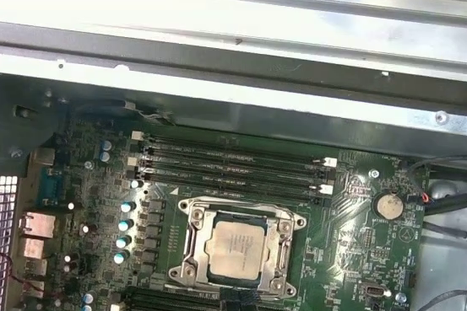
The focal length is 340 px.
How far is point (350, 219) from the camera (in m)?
0.268
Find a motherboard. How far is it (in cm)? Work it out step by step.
Position in the image: (173, 214)
Opposite edges: (57, 243), (422, 217)
Size in pixels = √((422 - 57)² + (243 - 217)²) = 366 px
True size ≈ 29.9 cm
Depth = focal length · true size / size in pixels = 340 · 29.9 / 366 = 27.8 cm
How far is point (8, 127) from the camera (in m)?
0.187
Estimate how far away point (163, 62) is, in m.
0.121
